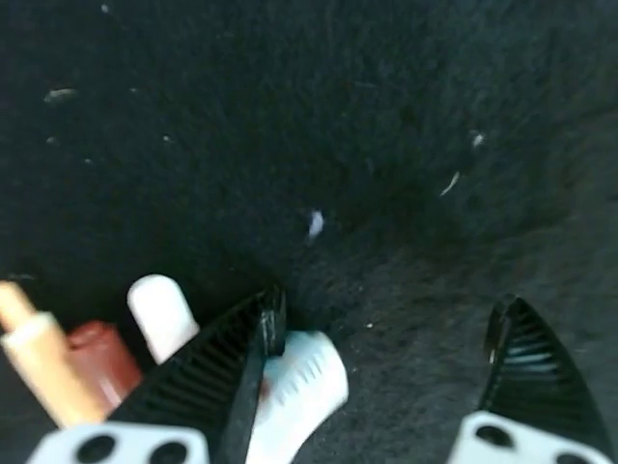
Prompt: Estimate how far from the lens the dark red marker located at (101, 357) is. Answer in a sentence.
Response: The distance between the lens and the dark red marker located at (101, 357) is 12.0 centimetres.

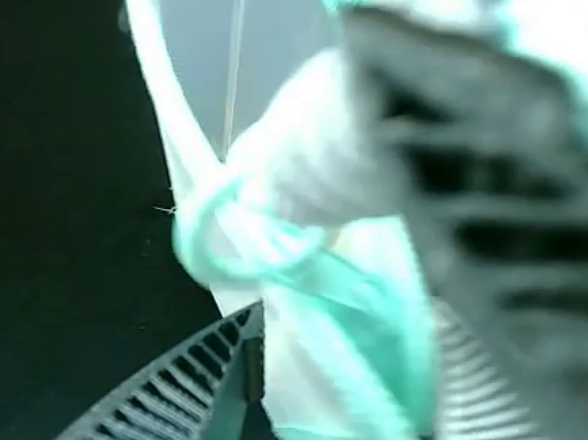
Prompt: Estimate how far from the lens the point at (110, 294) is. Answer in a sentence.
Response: The distance between the lens and the point at (110, 294) is 30.9 centimetres.

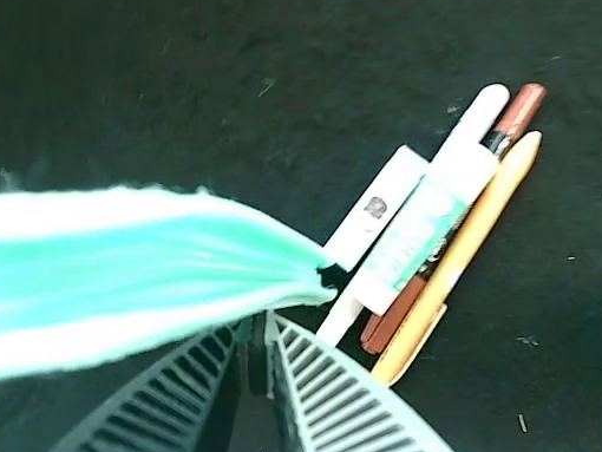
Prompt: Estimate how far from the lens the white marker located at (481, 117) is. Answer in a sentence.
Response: The distance between the lens and the white marker located at (481, 117) is 22.7 centimetres.

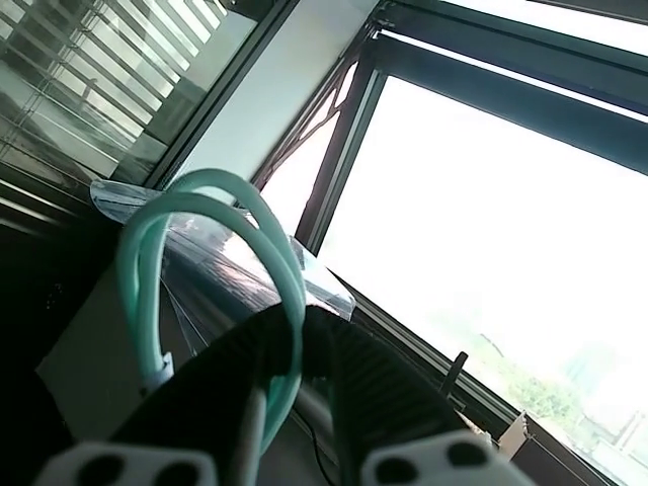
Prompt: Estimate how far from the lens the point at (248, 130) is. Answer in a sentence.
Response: The distance between the lens and the point at (248, 130) is 75.8 centimetres.

